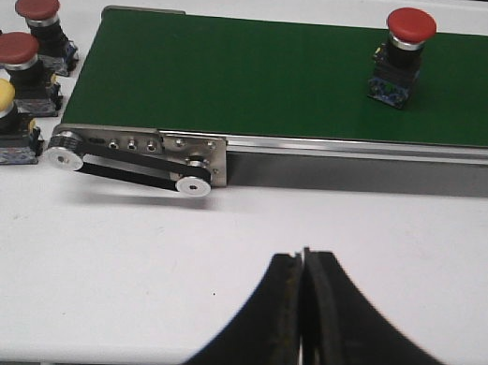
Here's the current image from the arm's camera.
Prompt: distance from the red button at x=413, y=25 to the yellow button at x=7, y=90? Tell me briefly.
Response: Just about 32.1 cm.

Prompt: For a two-finger grasp, how wide is the red button at x=413, y=25? Tell me briefly.
Response: About 3.7 cm.

Prompt: Report the depth value at the yellow button at x=7, y=90. Answer in a sentence.
Response: I'd estimate 36.4 cm.

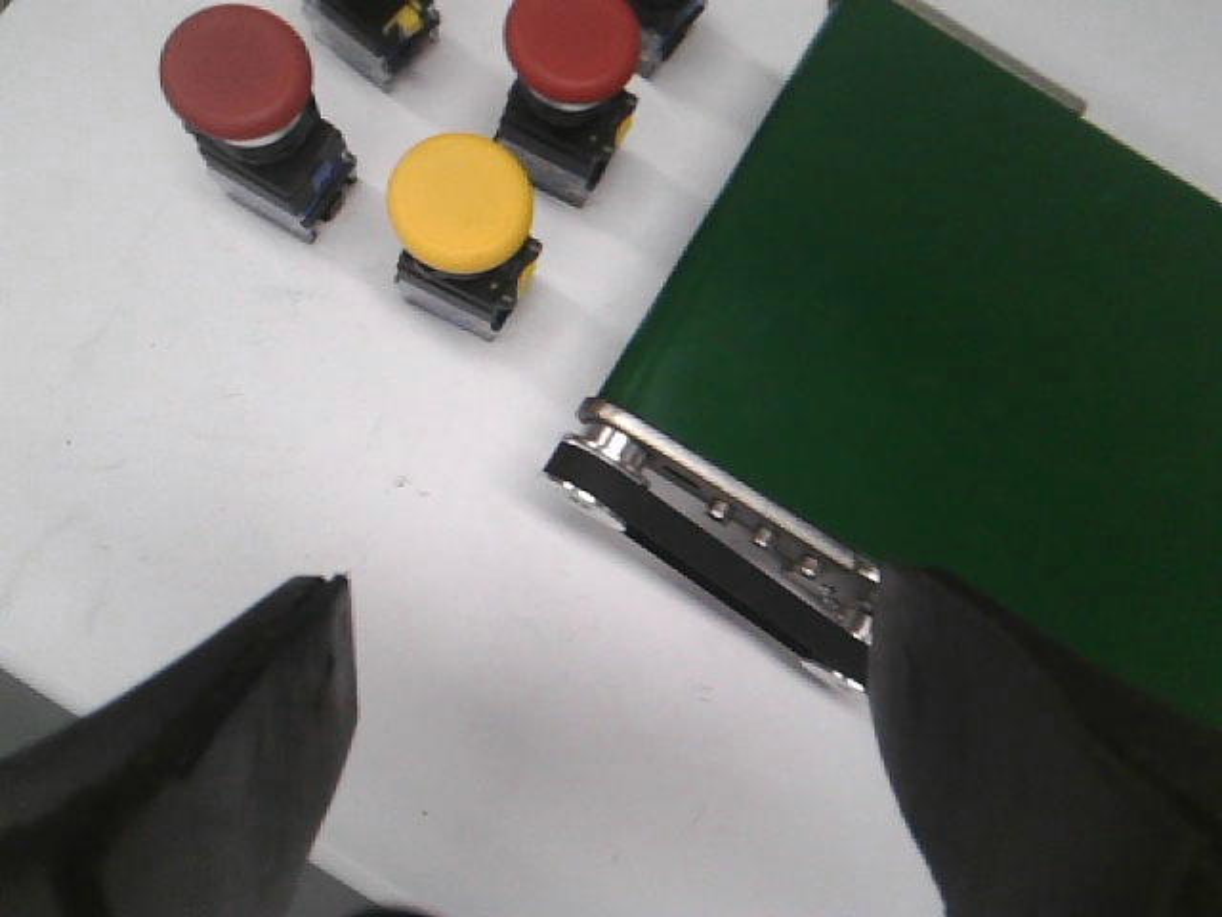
Prompt: distance from the yellow button at x=461, y=195 to the red button at x=235, y=62? Tell me briefly.
Response: Just about 6.7 cm.

Prompt: For a two-finger grasp, how wide is the yellow button at x=461, y=195? Tell me briefly.
Response: About 3.7 cm.

Prompt: Report the depth value at the red button at x=235, y=62. Answer in a sentence.
Response: I'd estimate 24.4 cm.

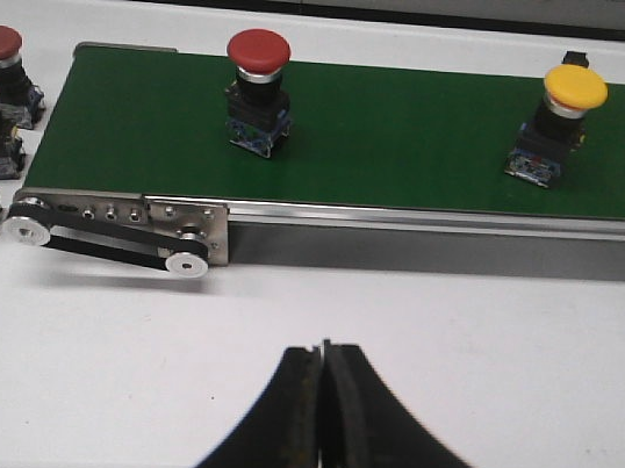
Prompt: distance from the yellow button at x=575, y=86 to the red button at x=260, y=51? Tell me briefly.
Response: Just about 19.4 cm.

Prompt: Report the depth value at the red button at x=260, y=51. Answer in a sentence.
Response: I'd estimate 34.0 cm.

